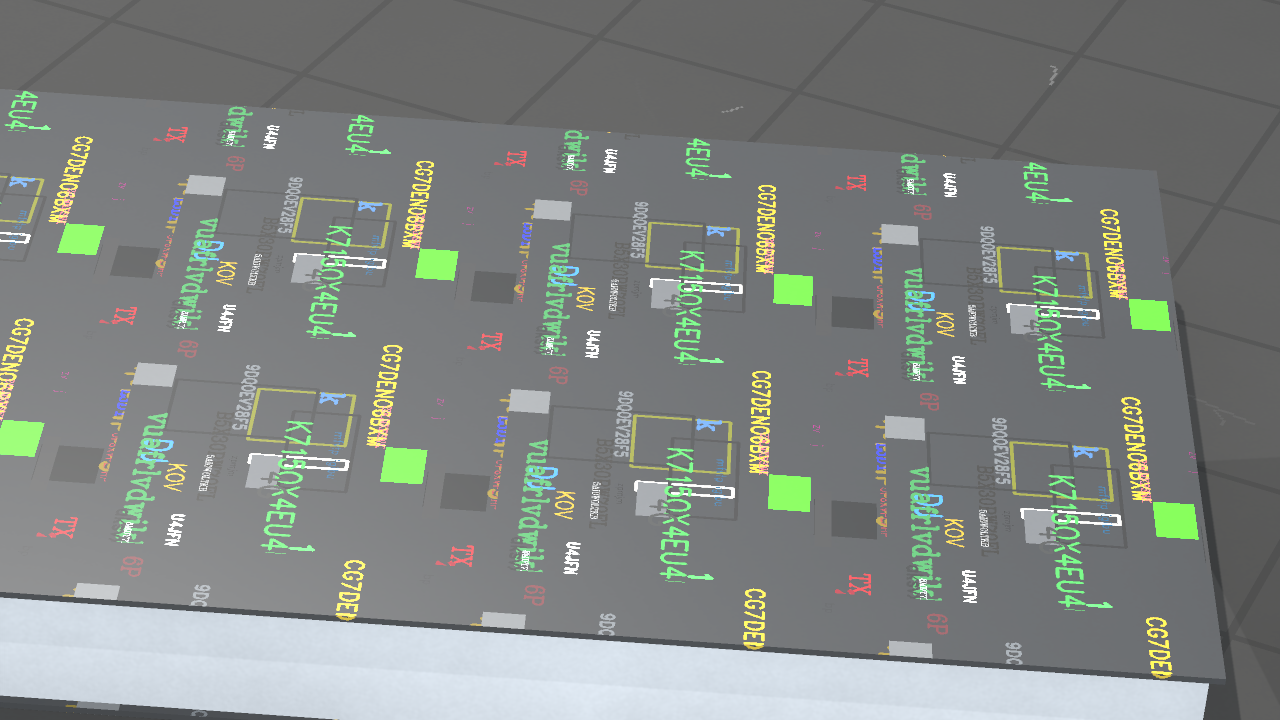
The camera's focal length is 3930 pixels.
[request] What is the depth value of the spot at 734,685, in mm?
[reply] 561
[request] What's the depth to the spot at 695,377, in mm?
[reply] 613
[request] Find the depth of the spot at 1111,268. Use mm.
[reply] 647
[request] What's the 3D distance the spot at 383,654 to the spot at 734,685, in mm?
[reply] 50
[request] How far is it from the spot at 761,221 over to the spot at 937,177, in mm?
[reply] 35
